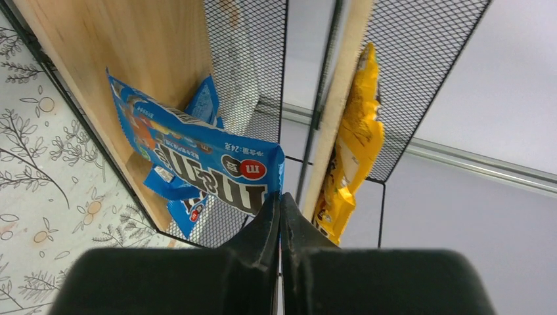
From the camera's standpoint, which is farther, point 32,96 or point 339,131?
point 339,131

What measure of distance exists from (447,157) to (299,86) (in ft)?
1.067

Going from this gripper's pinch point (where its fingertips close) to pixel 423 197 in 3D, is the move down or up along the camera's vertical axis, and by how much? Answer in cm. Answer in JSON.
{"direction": "down", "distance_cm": 5.3}

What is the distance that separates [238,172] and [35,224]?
15.0 centimetres

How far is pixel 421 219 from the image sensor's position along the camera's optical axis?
1.766 feet

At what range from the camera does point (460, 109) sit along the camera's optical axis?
0.459 m

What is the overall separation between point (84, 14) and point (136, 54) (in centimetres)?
4.6

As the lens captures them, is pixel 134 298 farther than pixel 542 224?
No

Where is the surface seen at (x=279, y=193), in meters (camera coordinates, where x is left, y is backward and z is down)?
(0.001, -0.134, 0.015)

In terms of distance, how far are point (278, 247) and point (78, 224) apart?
0.205 meters

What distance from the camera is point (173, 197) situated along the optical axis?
0.256 meters

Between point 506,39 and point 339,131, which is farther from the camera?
point 506,39

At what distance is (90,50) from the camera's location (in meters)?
0.168

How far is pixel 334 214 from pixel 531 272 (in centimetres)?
49.6

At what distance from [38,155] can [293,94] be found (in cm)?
46.4

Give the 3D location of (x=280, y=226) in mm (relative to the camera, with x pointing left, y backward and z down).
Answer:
(0, -95, 22)

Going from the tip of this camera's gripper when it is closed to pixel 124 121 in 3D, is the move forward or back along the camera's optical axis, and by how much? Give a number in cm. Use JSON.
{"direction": "forward", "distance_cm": 2.6}

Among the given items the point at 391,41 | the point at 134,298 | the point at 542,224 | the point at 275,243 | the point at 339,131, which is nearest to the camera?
the point at 134,298

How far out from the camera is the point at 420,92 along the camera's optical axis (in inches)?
10.56

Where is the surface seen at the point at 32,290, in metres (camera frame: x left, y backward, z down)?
(0.172, -0.194, 0.090)

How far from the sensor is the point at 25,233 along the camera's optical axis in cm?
17.8

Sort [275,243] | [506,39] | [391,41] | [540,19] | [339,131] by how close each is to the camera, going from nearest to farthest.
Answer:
1. [275,243]
2. [339,131]
3. [391,41]
4. [540,19]
5. [506,39]

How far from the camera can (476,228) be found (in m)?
0.528

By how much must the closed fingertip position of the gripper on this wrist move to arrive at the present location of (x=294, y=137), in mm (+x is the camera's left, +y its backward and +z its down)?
(-29, -459, -68)

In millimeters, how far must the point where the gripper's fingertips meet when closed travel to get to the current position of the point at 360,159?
74

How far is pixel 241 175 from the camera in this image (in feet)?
0.451

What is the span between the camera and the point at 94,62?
173mm
